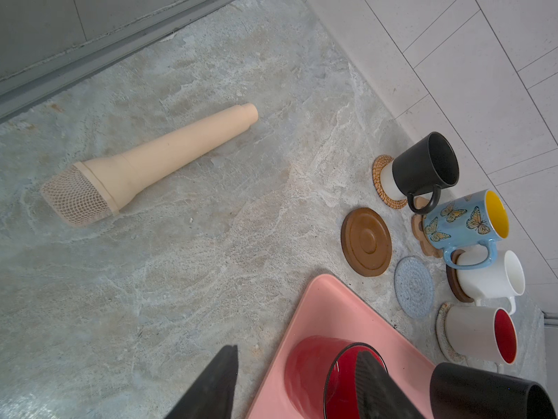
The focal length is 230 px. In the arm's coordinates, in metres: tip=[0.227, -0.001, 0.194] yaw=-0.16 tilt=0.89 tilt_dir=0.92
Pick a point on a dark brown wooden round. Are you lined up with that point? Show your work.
Dark brown wooden round: pixel (364, 233)
Spot straight below the gripper: (202, 321)
Gap right in the image ≈ 0.247 m
Gap up in the image ≈ 0.119 m
Image right, in the arm's axes = (cos(yaw), sin(yaw)) = (cos(-0.16), sin(-0.16)) = (0.987, -0.159)
Image up, in the arm's axes = (-sin(yaw), cos(yaw)) = (0.159, 0.987)
Move = gap right · image right + gap up · image up = 0.247 · (0.987, -0.159) + 0.119 · (0.159, 0.987) = (0.263, 0.078) m
New position = tip + move = (0.227, -0.001) + (0.263, 0.078) = (0.490, 0.077) m
Distance to move = √(0.263² + 0.078²) = 0.274 m
Lined up (within 0.02 m)? 0.274 ≥ 0.02, so no
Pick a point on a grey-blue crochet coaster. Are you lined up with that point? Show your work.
Grey-blue crochet coaster: pixel (413, 282)
Spot straight below the gripper: (202, 321)
Gap right in the image ≈ 0.368 m
Gap up in the image ≈ 0.045 m
Image right, in the arm's axes = (cos(yaw), sin(yaw)) = (cos(-0.16), sin(-0.16)) = (0.987, -0.159)
Image up, in the arm's axes = (-sin(yaw), cos(yaw)) = (0.159, 0.987)
Move = gap right · image right + gap up · image up = 0.368 · (0.987, -0.159) + 0.045 · (0.159, 0.987) = (0.370, -0.014) m
New position = tip + move = (0.227, -0.001) + (0.370, -0.014) = (0.597, -0.015) m
Distance to move = √(0.370² + (-0.014)²) = 0.370 m
Lined up (within 0.02 m)? 0.370 ≥ 0.02, so no
